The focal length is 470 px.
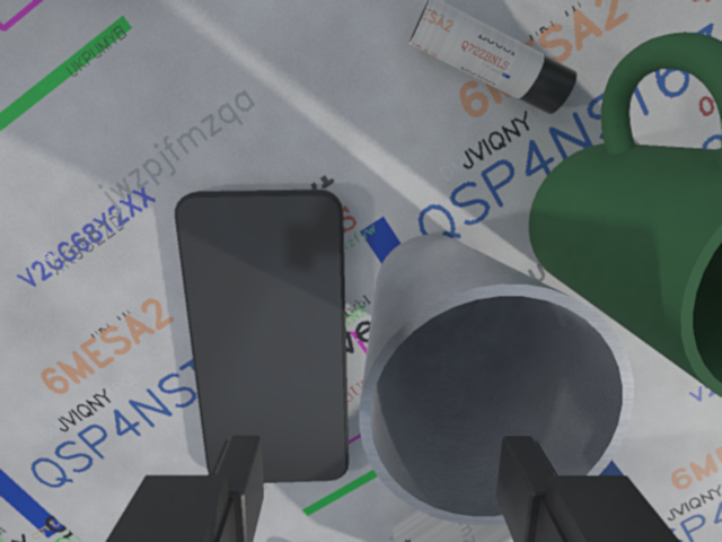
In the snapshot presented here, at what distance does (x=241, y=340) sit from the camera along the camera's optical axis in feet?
0.724

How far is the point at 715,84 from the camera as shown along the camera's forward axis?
0.123 meters

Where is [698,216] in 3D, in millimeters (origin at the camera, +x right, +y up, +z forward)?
(86, 14, 120)

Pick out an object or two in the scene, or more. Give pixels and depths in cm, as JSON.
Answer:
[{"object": "mug", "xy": [644, 218], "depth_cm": 13.9}, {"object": "battery", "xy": [493, 57], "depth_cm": 17.9}, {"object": "phone", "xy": [269, 325], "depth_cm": 21.9}, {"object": "cup", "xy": [482, 378], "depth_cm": 18.9}]

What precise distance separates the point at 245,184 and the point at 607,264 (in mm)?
146

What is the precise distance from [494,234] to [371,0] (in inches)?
4.39

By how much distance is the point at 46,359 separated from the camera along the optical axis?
0.752 feet

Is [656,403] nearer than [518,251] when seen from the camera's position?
No

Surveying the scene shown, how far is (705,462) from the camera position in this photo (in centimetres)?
26.1

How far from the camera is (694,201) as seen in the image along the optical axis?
0.409 ft

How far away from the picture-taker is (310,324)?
22.0 centimetres

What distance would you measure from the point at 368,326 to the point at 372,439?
0.343 feet

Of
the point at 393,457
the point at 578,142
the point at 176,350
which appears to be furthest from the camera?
the point at 176,350

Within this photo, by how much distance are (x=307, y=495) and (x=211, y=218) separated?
0.159 metres

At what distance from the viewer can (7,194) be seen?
206 millimetres

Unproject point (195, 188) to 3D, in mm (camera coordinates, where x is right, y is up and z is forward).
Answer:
(-73, 36, 208)

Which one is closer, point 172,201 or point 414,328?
point 414,328

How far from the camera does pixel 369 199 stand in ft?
0.695
